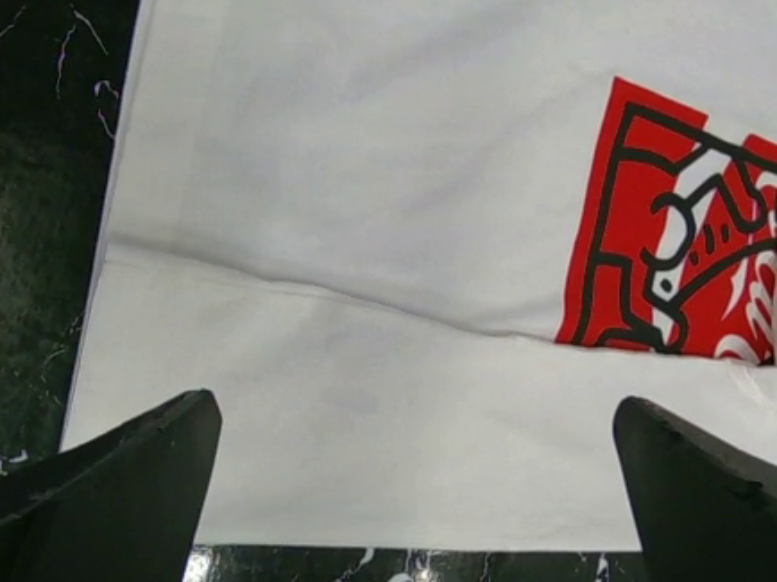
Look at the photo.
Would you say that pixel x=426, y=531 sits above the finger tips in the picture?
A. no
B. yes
A
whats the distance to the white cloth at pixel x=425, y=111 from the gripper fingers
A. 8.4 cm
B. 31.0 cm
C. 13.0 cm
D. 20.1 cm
D
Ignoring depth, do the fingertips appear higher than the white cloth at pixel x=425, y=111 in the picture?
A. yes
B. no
B
